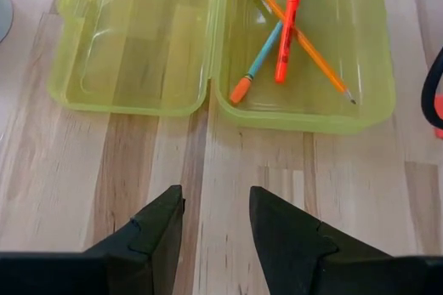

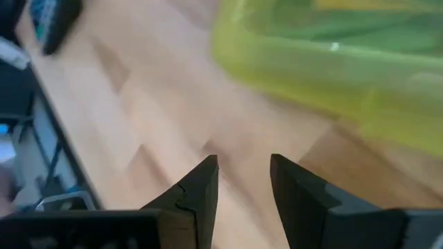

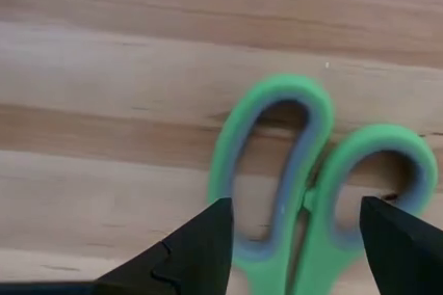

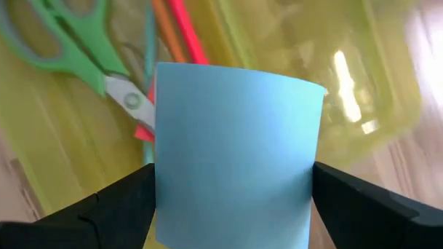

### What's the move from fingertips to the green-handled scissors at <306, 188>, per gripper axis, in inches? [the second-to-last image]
0.1in right, then 0.0in up, then 0.6in forward

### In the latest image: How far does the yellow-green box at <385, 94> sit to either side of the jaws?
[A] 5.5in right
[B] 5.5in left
A

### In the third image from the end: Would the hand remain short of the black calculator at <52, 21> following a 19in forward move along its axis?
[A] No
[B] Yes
A

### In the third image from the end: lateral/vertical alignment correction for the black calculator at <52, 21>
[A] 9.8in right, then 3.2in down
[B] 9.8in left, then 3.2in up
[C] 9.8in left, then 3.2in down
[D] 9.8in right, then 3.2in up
B

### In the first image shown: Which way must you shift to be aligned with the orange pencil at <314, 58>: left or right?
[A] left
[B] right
B

